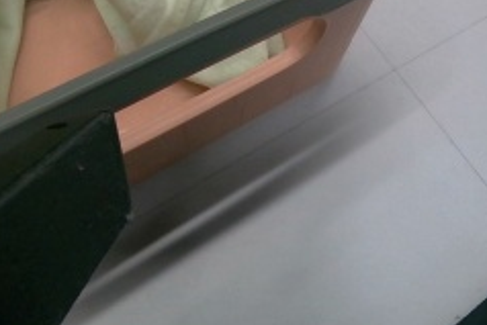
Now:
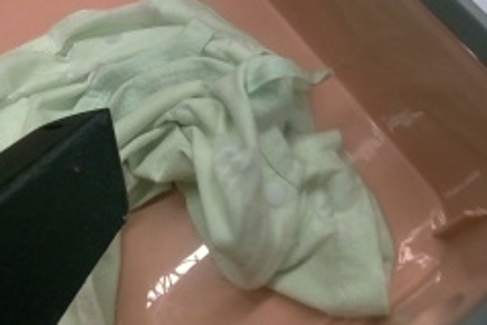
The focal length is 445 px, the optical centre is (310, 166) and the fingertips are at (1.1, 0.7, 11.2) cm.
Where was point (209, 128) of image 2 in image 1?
out of view
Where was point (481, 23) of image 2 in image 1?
out of view
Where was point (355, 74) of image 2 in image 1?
out of view
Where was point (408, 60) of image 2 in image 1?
out of view
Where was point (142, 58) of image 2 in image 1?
out of view
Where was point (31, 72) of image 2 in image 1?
out of view
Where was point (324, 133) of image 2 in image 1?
out of view
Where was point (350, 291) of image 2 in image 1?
[235, 68]
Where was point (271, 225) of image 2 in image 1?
out of view
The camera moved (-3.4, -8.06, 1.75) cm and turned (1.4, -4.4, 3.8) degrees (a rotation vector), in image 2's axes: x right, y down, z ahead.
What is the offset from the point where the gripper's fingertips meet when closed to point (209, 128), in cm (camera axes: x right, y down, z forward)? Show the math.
Same point in image 1: out of view, so can't triangulate
Depth ≈ 16.4 cm
Right of the camera = (x − centre x) × depth / focal length = (209 − 310) × 16.4 / 445 = -3.7 cm
Down from the camera = (y − centre y) × depth / focal length = (128 − 166) × 16.4 / 445 = -1.4 cm
From the fingertips = (right, down, depth) − fingertips = (-3.7, -1.4, 16.4) − (1.1, 0.7, 11.2) = (-4.8, -2.1, 5.2) cm
Would the fingertips close on that exact spot? no
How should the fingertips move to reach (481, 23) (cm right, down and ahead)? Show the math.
Same point in image 1: out of view, so can't triangulate
Depth ≈ 13.1 cm
Right of the camera = (x − centre x) × depth / focal length = (481 − 310) × 13.1 / 445 = 5.0 cm
Down from the camera = (y − centre y) × depth / focal length = (23 − 166) × 13.1 / 445 = -4.2 cm
From the fingertips = (right, down, depth) − fingertips = (5.0, -4.2, 13.1) − (1.1, 0.7, 11.2) = (3.9, -4.9, 1.9) cm
Would the fingertips close on that exact spot? no
